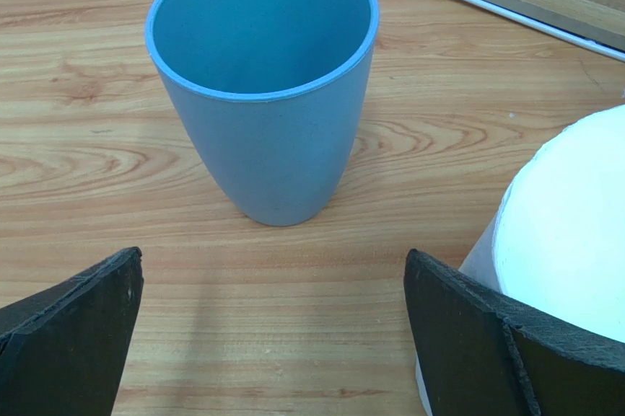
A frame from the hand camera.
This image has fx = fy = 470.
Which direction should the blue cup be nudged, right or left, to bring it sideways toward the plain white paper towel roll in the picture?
Right
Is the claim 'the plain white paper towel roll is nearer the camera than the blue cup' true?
Yes
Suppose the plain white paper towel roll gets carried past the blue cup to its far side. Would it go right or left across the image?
Left
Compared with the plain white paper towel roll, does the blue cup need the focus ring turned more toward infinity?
Yes
